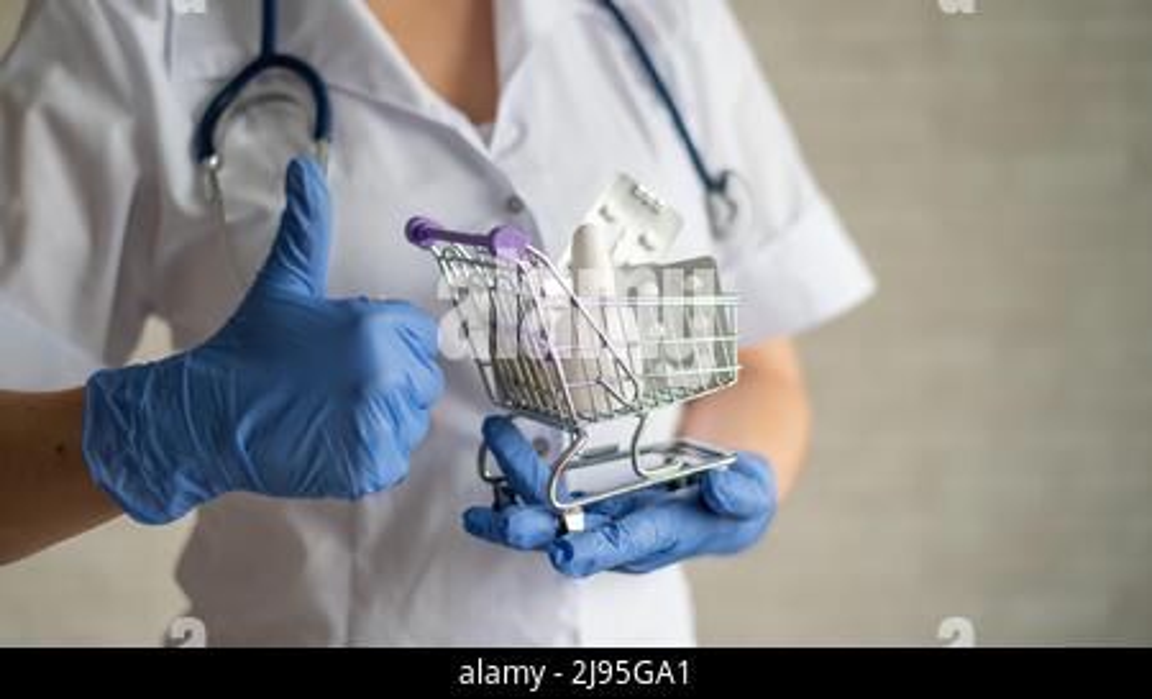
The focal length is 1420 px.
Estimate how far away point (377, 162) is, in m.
0.740
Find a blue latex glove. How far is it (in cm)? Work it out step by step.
Position in the image: (272, 390)
Endpoints: (101, 485), (416, 308)
Apparent span = sqrt((416 - 101)^2 + (485 - 308)^2) = 361 px
Actual span: about 16.3 cm
Distance = focal length * actual span / apparent span = 1420 * 16.3 / 361 = 64.1 cm
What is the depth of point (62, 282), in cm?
71.1
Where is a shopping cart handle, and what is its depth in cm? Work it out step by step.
Position in the image: (490, 241)
Endpoints: (405, 229), (526, 244)
Apparent span = sqrt((526 - 405)^2 + (244 - 229)^2) = 122 px
Actual span: about 5.3 cm
Distance = focal length * actual span / apparent span = 1420 * 5.3 / 122 = 61.7 cm
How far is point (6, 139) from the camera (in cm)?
71.3
